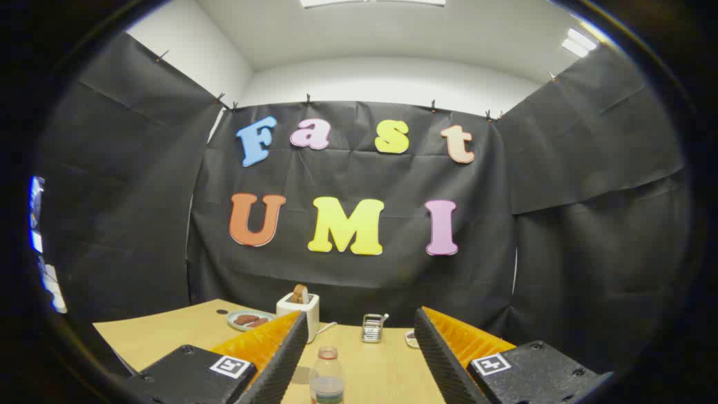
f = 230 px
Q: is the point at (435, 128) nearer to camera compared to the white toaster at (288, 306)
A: no
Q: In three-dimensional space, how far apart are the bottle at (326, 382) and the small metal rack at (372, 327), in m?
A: I'd say 0.46 m.
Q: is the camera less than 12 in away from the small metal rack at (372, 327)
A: no
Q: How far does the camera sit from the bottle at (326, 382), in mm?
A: It's roughly 251 mm from the lens.
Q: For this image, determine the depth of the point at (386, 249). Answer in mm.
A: Looks like 987 mm.
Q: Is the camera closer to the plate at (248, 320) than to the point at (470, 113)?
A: yes
